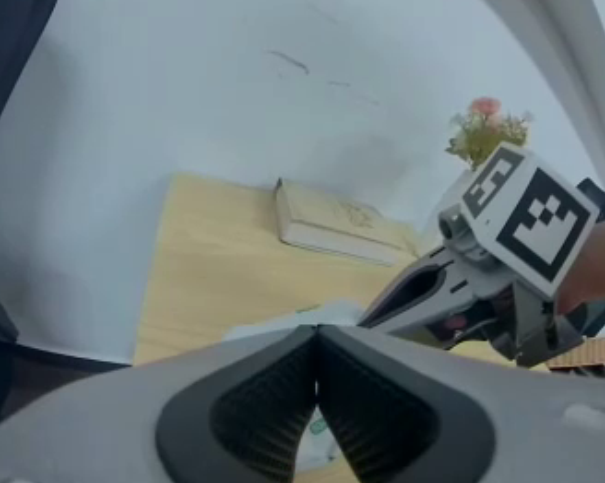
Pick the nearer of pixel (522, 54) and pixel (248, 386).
Pixel (248, 386)

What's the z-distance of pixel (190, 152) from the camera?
Approximately 469 mm

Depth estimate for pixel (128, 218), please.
Approximately 509 mm

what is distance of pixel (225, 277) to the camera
Approximately 330 mm

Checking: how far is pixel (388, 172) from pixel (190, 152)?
Approximately 435 mm

